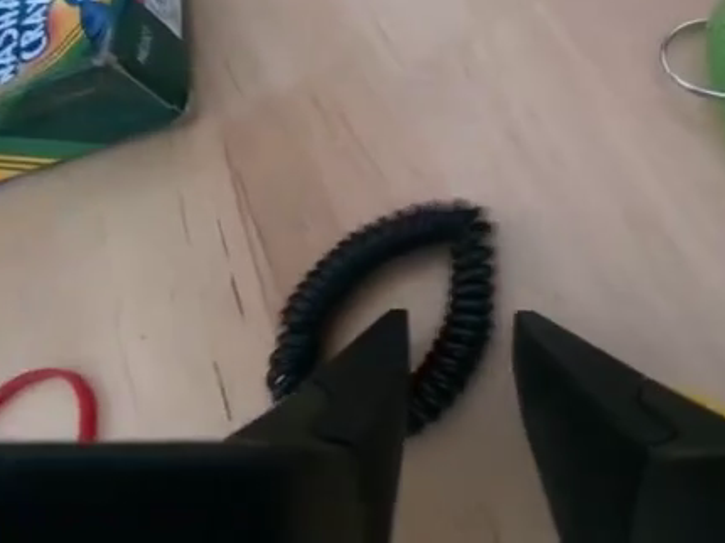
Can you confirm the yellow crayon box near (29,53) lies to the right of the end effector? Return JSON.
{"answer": false}

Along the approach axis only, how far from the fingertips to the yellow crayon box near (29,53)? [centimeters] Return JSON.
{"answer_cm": 4.9}

